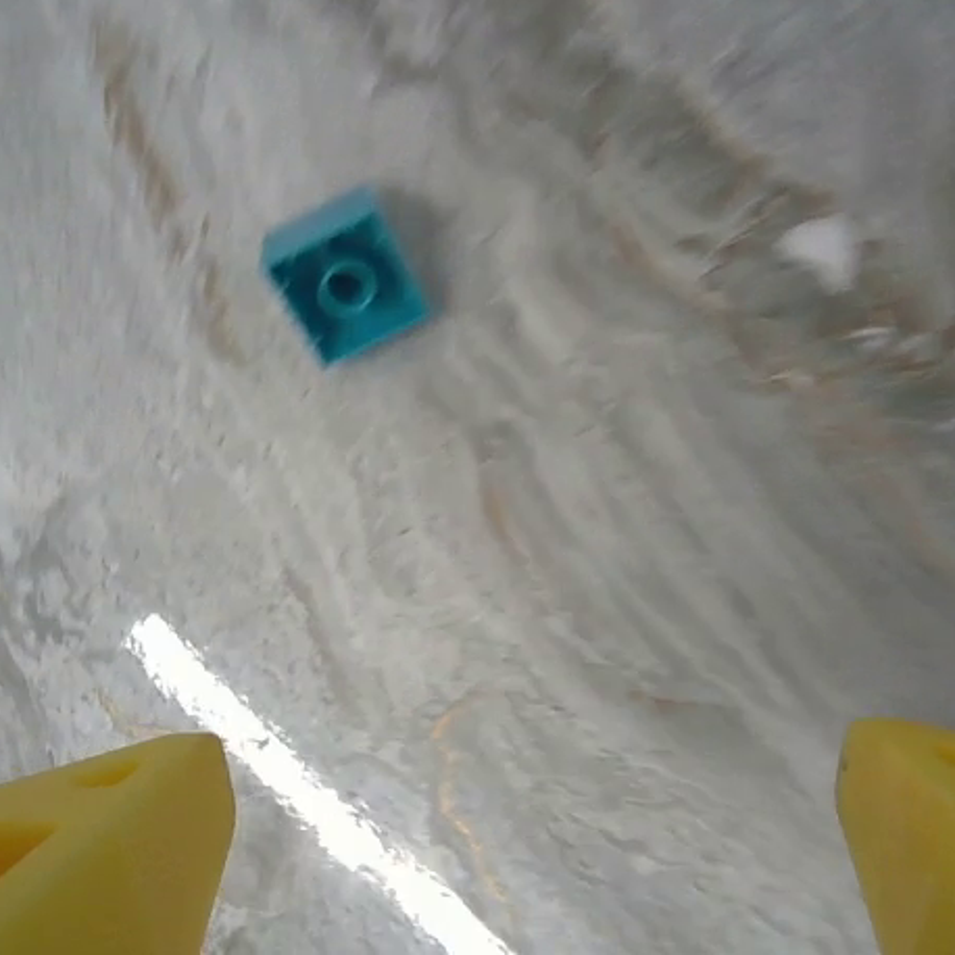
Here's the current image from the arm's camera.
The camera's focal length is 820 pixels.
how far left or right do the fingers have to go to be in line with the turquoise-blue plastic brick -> 5 cm left
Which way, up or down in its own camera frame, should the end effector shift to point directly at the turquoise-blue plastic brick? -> up
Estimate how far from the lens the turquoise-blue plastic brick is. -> 20 cm
